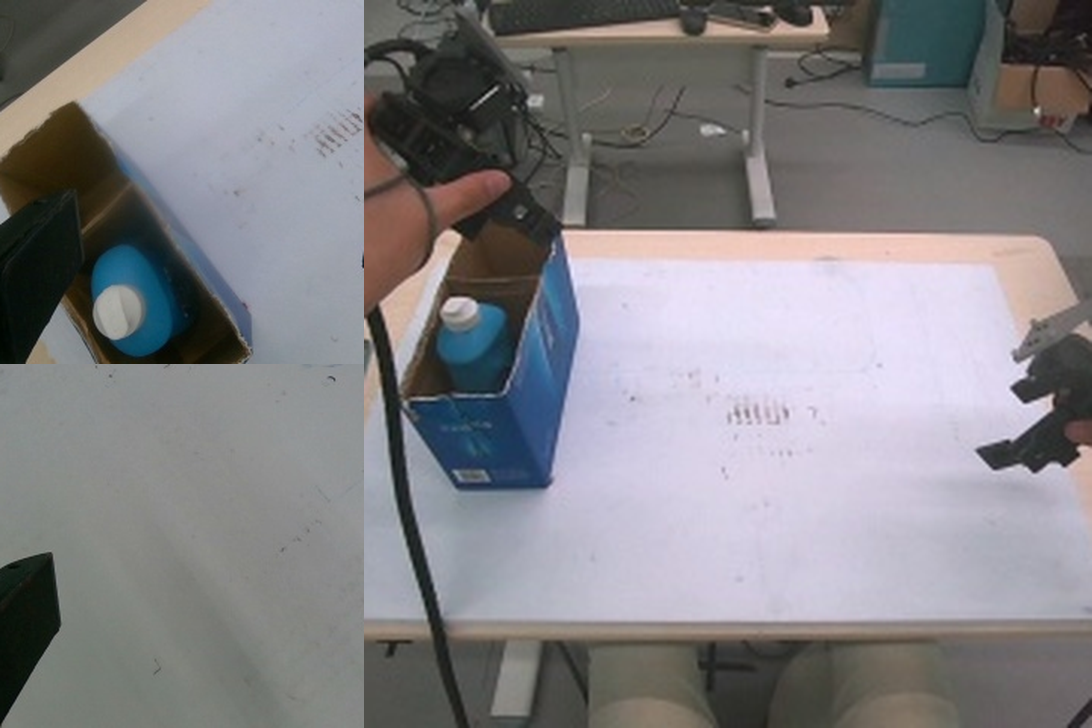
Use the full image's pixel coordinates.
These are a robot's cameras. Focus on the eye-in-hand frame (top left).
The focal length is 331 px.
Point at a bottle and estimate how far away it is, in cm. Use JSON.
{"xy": [134, 296], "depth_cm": 21.0}
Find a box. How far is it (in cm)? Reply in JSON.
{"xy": [66, 152], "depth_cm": 33.2}
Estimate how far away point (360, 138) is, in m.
0.402
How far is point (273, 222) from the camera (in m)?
0.392
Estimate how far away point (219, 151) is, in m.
0.421
